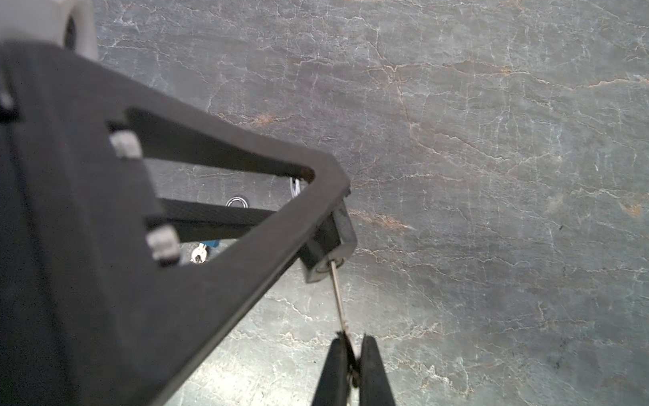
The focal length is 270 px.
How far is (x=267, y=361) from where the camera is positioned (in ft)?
0.776

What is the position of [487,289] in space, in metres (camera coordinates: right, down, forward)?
(0.149, 0.073, 0.233)

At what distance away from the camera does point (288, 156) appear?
0.089 metres

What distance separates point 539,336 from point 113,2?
56.4 centimetres

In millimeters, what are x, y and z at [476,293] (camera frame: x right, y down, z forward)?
(138, 77, 233)

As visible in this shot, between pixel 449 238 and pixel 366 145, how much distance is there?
118 mm

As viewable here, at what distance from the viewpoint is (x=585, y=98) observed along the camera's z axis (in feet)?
0.873

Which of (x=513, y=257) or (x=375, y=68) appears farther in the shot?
(x=375, y=68)

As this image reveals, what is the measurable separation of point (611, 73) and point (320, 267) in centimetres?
40.0

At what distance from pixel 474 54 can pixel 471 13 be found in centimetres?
5.4

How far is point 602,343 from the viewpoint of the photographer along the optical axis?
214 mm

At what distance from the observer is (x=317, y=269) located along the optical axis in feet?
0.329

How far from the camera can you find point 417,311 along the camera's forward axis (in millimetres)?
234

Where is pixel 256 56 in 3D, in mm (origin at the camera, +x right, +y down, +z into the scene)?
(-75, -154, 310)

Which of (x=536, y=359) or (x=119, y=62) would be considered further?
(x=119, y=62)

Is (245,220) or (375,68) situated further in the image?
(375,68)

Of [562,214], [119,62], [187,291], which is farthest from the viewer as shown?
[119,62]

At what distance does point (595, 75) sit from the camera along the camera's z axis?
0.271 m

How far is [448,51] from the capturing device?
0.959 feet

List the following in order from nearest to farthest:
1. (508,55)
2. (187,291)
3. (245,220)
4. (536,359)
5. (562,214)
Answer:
(187,291) → (245,220) → (536,359) → (562,214) → (508,55)

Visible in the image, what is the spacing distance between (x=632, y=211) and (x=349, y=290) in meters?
0.287

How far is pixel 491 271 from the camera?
0.773 feet
